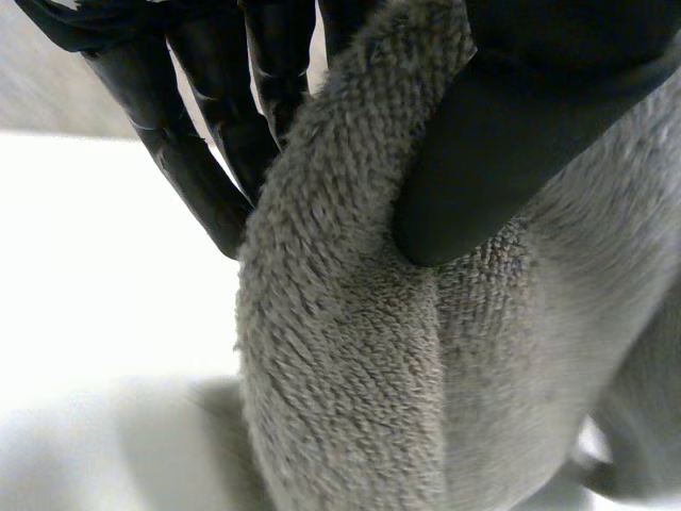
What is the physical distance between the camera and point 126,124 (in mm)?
613

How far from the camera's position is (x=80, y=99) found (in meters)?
0.568

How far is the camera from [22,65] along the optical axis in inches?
20.41

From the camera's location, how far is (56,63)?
1.757ft

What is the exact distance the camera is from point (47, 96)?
547 millimetres

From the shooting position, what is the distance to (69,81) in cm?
55.2

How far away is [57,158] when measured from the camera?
490mm

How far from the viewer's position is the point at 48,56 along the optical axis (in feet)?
1.732
